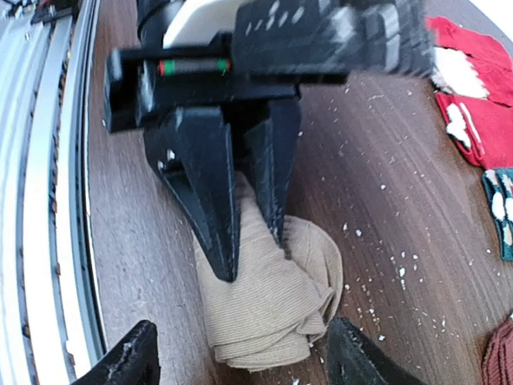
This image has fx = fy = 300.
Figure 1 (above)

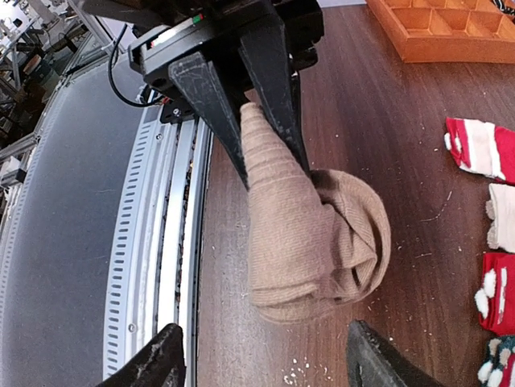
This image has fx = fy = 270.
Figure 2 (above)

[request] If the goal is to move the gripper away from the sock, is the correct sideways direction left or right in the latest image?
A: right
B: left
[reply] B
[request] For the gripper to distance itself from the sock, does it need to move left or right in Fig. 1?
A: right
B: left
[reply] B
